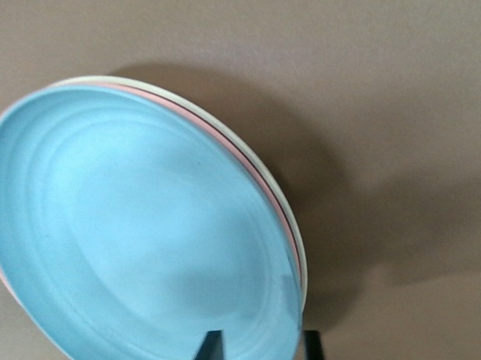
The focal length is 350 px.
Question: Move the jaws to point at the beige plate near 267,177: how far each way (meters)?
Answer: right by 0.002 meters; up by 0.079 meters

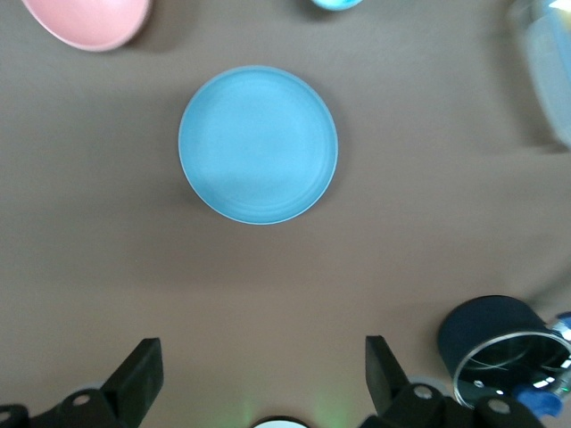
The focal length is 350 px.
Question: Move the jaws to point at the blue plate near 257,144: how far each way (meters)?
Answer: left by 0.026 meters; up by 0.118 meters

